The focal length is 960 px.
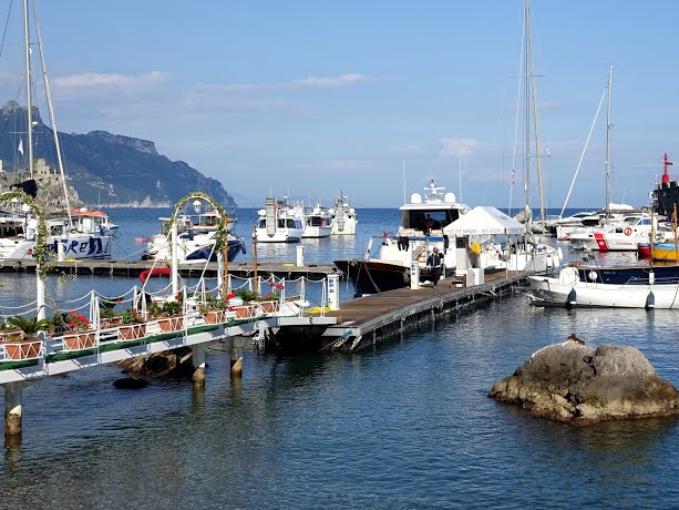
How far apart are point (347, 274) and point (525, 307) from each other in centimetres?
1924

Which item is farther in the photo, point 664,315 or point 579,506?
point 664,315

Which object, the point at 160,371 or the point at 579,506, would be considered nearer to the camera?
the point at 579,506

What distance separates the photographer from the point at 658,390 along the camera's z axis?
26878mm

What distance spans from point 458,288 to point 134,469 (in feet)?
108

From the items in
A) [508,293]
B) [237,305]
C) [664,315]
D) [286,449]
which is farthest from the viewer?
[508,293]

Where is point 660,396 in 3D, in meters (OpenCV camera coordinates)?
(8.87, 3.90, 26.84)

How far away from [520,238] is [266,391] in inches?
1970

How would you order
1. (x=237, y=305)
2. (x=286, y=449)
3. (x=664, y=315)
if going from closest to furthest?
(x=286, y=449)
(x=237, y=305)
(x=664, y=315)

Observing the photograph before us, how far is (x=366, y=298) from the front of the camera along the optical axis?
47.2 meters

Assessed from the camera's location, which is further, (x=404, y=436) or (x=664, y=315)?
(x=664, y=315)

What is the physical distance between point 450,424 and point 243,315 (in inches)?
350

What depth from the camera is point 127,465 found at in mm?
21779

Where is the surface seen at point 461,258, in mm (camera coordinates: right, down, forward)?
(7498, 237, 59249)

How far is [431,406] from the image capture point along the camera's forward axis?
2820cm

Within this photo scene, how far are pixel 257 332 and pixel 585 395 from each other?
12065mm

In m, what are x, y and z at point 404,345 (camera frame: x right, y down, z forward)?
(2.68, 3.72, 39.66)

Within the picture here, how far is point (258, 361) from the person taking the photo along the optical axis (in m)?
35.1

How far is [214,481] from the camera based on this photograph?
68.2 ft

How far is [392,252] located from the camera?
62.0 m

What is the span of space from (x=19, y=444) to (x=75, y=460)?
1.97 metres

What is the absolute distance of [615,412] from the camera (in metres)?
26.0

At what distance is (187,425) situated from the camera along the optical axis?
1007 inches
